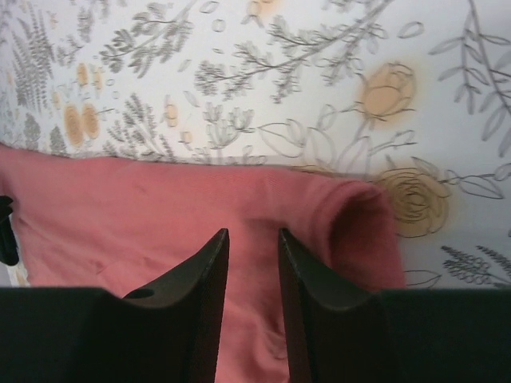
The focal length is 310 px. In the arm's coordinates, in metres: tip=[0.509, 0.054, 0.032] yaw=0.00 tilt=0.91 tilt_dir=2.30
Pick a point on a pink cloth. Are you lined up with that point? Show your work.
Pink cloth: at (105, 223)
Spot straight below the gripper: (268, 228)
Error right in the image ≈ -0.187 m
Error up in the image ≈ -0.039 m
Image right, in the arm's axes = (cos(yaw), sin(yaw)) = (cos(0.00), sin(0.00)) = (1.000, 0.000)
Image up, in the arm's axes = (-sin(yaw), cos(yaw)) = (0.000, 1.000)
Move = error right · image right + error up · image up = -0.187 · (1.000, 0.000) + (-0.039) · (0.000, 1.000) = (-0.187, -0.039) m
New position = tip + move = (0.509, 0.054) + (-0.187, -0.039) = (0.322, 0.015) m
Distance to move = √((-0.187)² + (-0.039)²) = 0.191 m
Lined up (within 0.02 m)? 0.191 ≥ 0.02, so no
